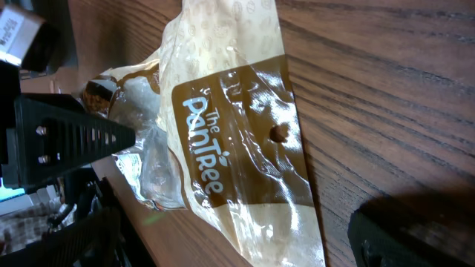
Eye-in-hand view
- the packet at column 213, row 162 horizontal offset from tool tip: left 0.012 metres
- the white printed label at column 12, row 18 forward separation from fingertips along the approach axis: 0.120 metres
- forward gap from fingertips along the approach axis to the packet at column 213, row 162: 0.037 metres
- the white printed label at column 12, row 18 side-to-side offset from the jaws: left 0.163 metres
- up-down alignment to the white printed label at column 12, row 18, tool frame: up 0.074 metres
